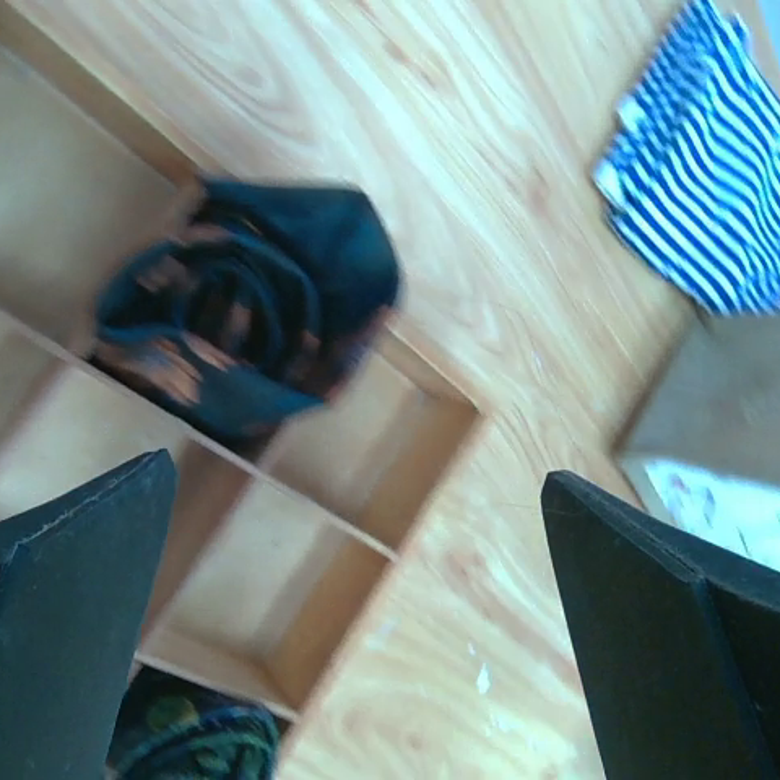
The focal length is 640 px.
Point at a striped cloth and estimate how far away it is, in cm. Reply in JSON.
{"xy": [709, 177], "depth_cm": 40.2}
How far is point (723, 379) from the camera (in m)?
0.41
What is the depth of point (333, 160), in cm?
30.5
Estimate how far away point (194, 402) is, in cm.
22.9
